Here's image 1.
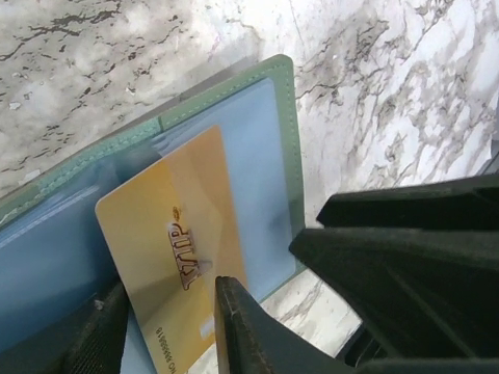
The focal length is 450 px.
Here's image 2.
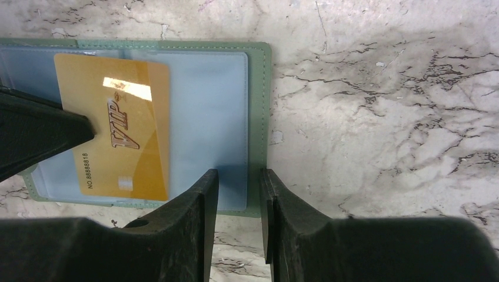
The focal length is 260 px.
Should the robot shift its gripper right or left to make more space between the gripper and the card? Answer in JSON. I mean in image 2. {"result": "right"}
